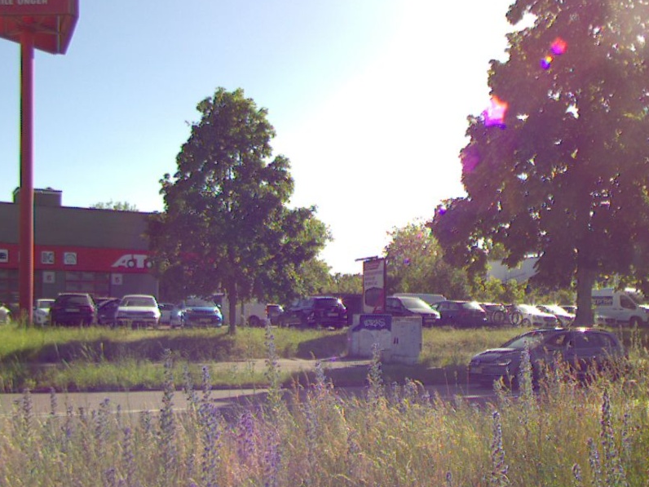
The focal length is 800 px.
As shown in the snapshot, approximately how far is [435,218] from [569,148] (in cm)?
630

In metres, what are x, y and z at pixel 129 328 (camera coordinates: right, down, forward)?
(-7.24, 3.06, 30.08)

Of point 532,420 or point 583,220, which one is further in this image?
point 583,220

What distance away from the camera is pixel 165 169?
31.5 meters

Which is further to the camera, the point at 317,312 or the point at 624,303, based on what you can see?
the point at 624,303

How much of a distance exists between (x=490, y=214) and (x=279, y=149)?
8.15 m

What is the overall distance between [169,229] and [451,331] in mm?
12408

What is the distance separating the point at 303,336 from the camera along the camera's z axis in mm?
30351

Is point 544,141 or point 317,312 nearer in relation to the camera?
point 544,141

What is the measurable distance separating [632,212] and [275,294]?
13448 mm

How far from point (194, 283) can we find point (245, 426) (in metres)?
25.1

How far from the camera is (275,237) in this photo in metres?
30.4

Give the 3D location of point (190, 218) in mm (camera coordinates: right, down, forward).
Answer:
(-5262, -932, 32156)

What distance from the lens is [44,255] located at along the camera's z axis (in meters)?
53.7

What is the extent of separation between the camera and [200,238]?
29089 mm

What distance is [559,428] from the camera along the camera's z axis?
501 centimetres

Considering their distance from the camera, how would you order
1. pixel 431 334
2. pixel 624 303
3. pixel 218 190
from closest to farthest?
1. pixel 218 190
2. pixel 431 334
3. pixel 624 303

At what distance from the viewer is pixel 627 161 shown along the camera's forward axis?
29.3 meters

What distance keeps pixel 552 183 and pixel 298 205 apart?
9.42 m

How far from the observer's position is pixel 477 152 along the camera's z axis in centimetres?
3044

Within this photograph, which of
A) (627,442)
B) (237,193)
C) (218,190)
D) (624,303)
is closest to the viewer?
(627,442)

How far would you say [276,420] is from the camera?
541 cm

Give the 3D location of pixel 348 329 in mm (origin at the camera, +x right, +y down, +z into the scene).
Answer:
(898, 3037, 29141)
